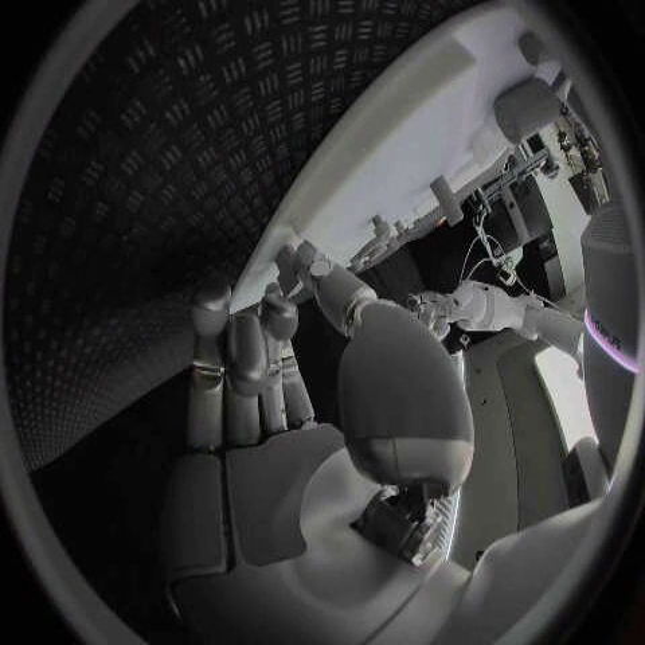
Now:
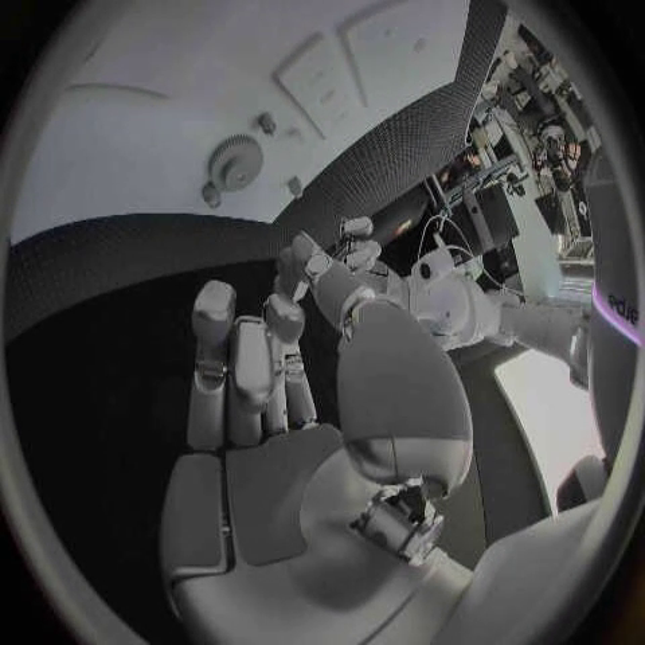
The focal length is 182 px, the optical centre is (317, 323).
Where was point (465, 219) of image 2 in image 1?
[503, 214]
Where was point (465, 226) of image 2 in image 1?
[502, 222]
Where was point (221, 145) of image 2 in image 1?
[368, 242]
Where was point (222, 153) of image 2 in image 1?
[371, 249]
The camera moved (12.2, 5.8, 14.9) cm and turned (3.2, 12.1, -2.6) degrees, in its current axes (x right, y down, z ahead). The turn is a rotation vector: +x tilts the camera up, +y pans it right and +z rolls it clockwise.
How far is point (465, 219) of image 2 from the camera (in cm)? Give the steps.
Same point in image 1: (503, 214)
Lens distortion: too large to triangulate
Depth by eye ≈ 92.9 cm
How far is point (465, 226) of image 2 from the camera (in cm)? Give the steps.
Same point in image 1: (502, 222)
Lens distortion: too large to triangulate
Depth by eye ≈ 94.4 cm
